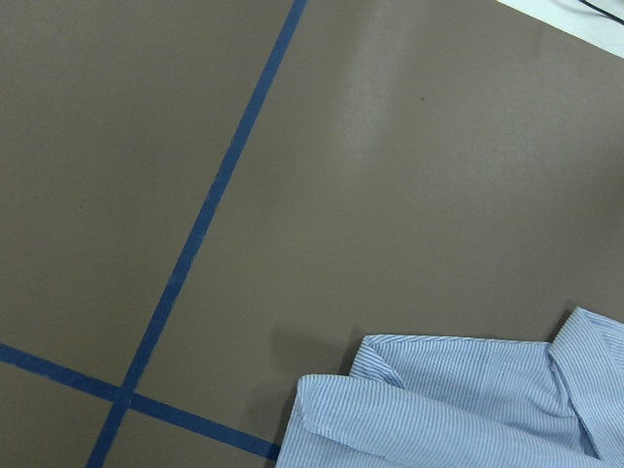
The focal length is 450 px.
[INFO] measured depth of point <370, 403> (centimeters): 29.3
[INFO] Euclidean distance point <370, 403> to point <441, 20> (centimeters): 30.9
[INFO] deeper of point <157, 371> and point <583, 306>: point <583, 306>
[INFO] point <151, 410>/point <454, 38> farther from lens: point <454, 38>
